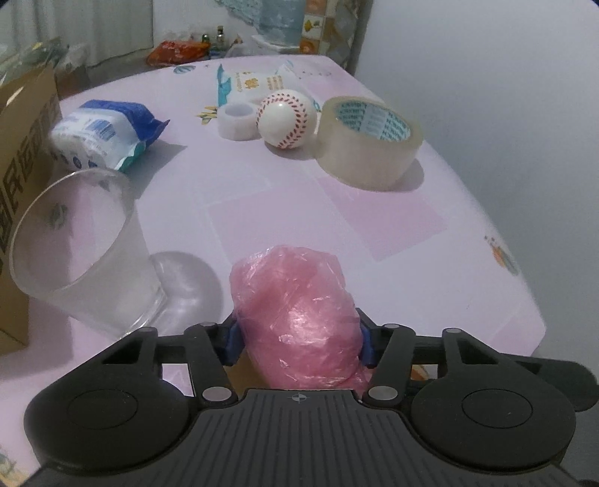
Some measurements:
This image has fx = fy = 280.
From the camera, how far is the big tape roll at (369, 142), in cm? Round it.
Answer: approximately 21 centimeters
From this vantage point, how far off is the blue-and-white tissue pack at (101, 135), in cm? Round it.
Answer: approximately 17 centimeters
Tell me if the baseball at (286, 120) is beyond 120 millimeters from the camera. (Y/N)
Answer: Y
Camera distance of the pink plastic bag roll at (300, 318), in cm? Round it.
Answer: approximately 11 centimeters
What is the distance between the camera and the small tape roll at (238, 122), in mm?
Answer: approximately 248 millimeters
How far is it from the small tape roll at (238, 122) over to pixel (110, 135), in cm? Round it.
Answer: approximately 12 centimeters
